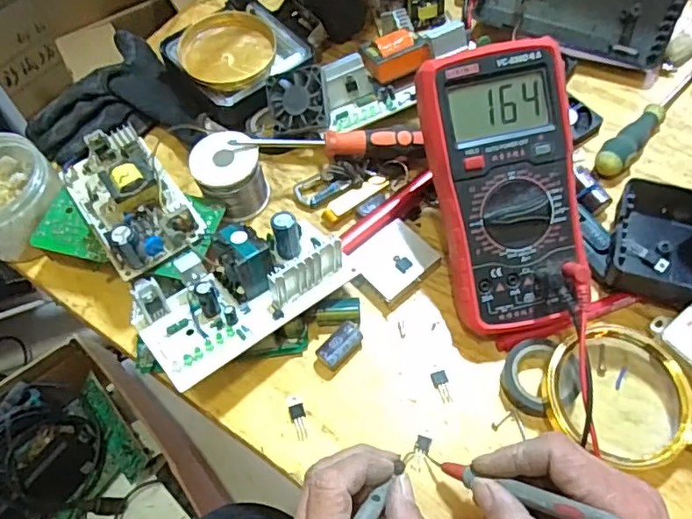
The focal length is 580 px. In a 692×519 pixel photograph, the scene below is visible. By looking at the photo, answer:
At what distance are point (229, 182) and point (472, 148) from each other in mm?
184

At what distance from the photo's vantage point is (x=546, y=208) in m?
0.373

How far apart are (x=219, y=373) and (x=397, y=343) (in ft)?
0.421

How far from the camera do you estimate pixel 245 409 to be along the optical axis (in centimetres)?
39.9

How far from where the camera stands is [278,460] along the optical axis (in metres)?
0.381

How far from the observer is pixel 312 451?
382mm

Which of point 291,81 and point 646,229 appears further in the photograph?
point 291,81

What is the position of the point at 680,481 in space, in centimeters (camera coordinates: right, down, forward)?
(20.5, 13.7, 35.5)

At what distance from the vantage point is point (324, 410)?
1.289 ft

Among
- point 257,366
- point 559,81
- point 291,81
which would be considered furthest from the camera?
point 291,81

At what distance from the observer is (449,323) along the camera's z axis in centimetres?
41.5

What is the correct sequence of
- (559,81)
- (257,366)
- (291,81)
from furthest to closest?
(291,81) → (257,366) → (559,81)

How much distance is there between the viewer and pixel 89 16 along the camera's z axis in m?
1.095

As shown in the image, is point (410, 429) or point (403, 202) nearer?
point (410, 429)

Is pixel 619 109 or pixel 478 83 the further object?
pixel 619 109

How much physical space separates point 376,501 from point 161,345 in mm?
169

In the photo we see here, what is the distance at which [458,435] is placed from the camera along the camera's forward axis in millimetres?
379

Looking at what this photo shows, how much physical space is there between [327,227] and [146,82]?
0.223 meters

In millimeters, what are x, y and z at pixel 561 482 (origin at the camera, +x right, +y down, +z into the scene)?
(110, 114, 295)

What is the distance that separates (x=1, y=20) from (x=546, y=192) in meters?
1.080

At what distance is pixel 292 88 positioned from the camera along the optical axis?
47.8 centimetres

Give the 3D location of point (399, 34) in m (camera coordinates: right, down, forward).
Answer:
(0.045, -0.188, 0.484)

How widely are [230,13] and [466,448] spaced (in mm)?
420
